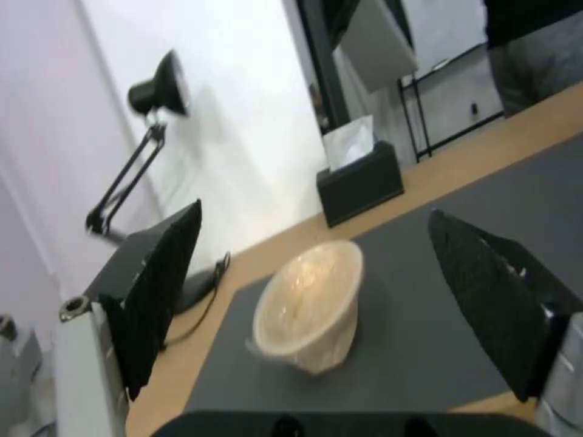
**Could you estimate how far the spot at (x=62, y=122) is from the camera?
(1) 1431 mm
(2) 883 mm**
(2)

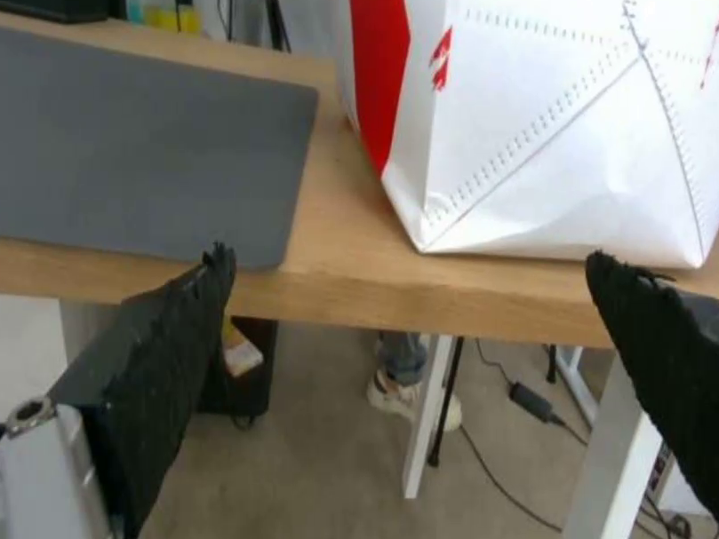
**Could you estimate how far the spot at (x=73, y=439) is from the camera?
(1) 137 mm
(2) 70 mm**
(2)

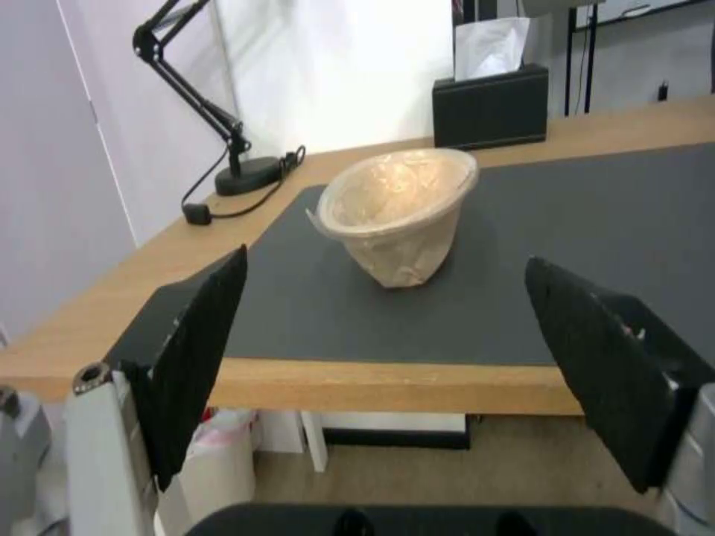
**Could you estimate how far the spot at (x=640, y=365) is from the camera?
(1) 224 mm
(2) 78 mm
(3) 379 mm
(4) 132 mm**
(2)

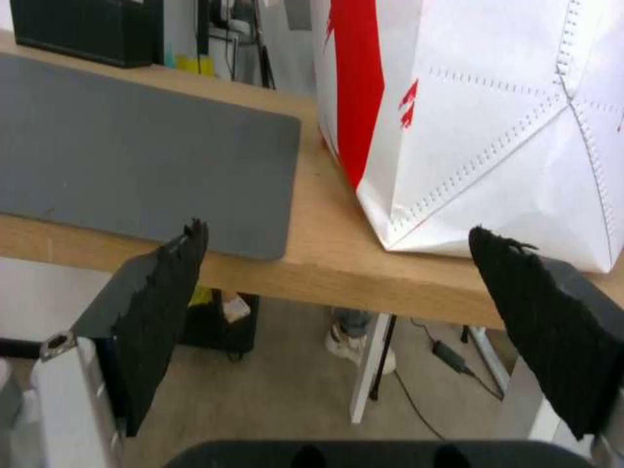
**Could you estimate how far the spot at (x=362, y=25) is from the camera?
(1) 213 mm
(2) 45 mm
(3) 98 mm**
(1)

